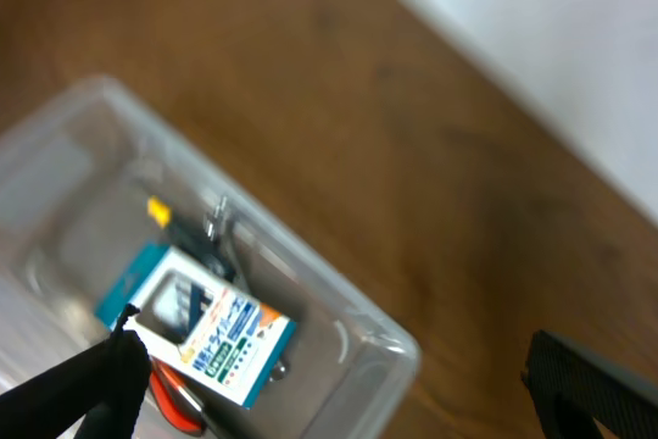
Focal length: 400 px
Sideways distance, fingertips to the container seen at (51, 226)? Report lengths in centimeters.
Left: 25.2 cm
What is the forward (approach-axis) distance from the jaw tips to the container? Report lengths in centimeters.
~23.9 cm
